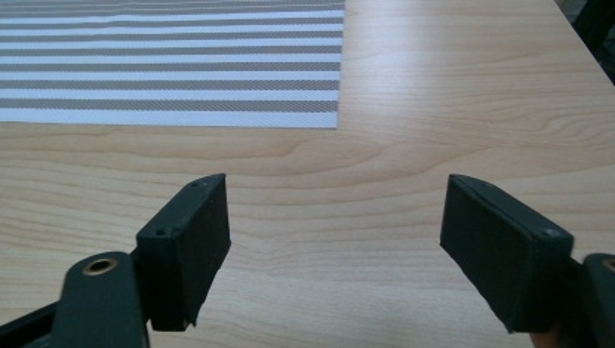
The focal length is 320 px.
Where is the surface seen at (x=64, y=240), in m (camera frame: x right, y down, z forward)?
(-0.130, 0.036, 0.171)

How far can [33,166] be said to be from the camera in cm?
20.6

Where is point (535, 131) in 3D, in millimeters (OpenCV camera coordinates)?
(137, -26, 191)

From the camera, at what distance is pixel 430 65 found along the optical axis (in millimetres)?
235

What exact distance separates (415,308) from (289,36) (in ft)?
0.754

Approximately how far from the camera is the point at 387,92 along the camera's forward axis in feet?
0.726

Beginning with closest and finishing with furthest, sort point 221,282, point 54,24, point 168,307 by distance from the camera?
point 168,307 → point 221,282 → point 54,24

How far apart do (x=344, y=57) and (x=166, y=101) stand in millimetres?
137

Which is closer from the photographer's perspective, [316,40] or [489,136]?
[489,136]

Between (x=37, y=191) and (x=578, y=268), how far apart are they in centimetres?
25.3

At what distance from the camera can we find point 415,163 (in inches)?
7.23

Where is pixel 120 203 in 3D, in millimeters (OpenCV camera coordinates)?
(-106, 17, 183)

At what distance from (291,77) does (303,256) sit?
0.139 metres

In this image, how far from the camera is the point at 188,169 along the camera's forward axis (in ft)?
0.638

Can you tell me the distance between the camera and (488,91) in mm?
215

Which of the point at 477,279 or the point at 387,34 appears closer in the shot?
the point at 477,279

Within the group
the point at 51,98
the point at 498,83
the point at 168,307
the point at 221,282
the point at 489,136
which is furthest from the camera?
the point at 51,98

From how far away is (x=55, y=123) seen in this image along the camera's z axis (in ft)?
0.753

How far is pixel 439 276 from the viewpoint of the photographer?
0.477ft

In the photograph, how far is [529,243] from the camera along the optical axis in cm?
6.4

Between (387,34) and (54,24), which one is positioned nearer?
(387,34)

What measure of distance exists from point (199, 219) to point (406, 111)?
168 mm

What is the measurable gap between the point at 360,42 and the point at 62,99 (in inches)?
9.29
